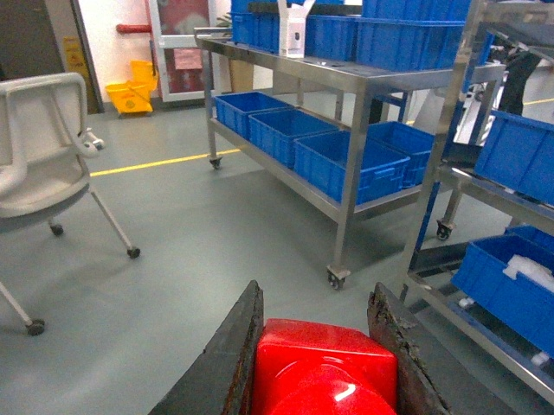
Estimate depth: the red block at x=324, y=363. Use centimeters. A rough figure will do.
approximately 8 cm
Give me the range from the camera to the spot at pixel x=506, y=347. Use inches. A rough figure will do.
approximately 39 in
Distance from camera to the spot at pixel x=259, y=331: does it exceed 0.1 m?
no
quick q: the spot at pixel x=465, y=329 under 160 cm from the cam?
yes
